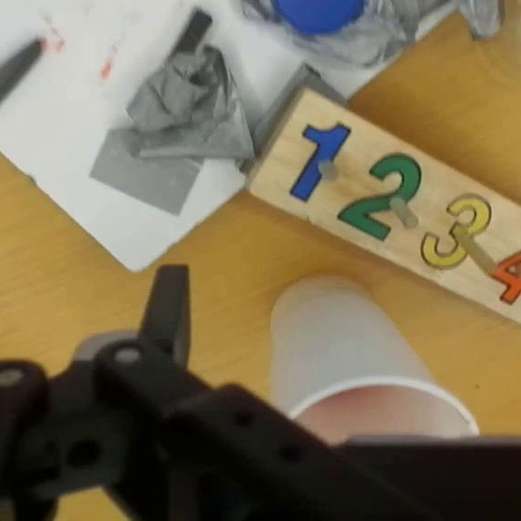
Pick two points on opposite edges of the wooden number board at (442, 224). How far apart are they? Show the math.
Physical size ~ 5.5 cm
Opposite edges: (415, 274), (469, 178)
Size in pixels = sqrt((469 - 415)**2 + (274 - 178)**2) = 110 px
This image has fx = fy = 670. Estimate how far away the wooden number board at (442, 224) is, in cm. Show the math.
Depth = focal length * physical size / size in pixels = 670 * 5.5 / 110 = 33.5 cm
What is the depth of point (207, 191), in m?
0.326
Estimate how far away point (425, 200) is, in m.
0.316
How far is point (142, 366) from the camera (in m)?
0.112
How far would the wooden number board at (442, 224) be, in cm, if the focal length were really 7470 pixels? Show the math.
Depth = focal length * physical size / size in pixels = 7470 * 5.5 / 110 = 373.5 cm
